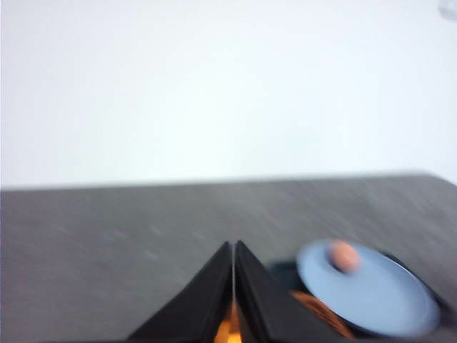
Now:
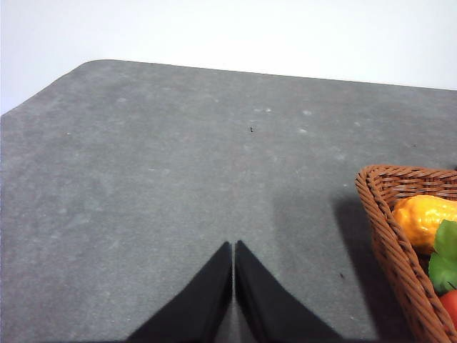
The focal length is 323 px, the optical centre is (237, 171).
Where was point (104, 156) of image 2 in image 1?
out of view
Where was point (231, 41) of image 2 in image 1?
[74, 157]
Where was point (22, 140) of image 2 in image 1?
out of view
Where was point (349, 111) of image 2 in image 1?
[188, 214]
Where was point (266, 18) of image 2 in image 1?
[106, 135]
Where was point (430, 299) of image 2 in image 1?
out of view
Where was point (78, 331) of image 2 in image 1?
out of view
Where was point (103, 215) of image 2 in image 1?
out of view
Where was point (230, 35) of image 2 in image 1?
[72, 152]
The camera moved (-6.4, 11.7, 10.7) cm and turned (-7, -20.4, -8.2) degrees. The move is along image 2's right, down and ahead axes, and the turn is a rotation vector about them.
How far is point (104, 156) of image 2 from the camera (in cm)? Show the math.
Match in image 1: out of view, so can't triangulate
Depth ≈ 39.0 cm
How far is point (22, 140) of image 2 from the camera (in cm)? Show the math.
Match in image 1: out of view, so can't triangulate
Depth ≈ 40.4 cm
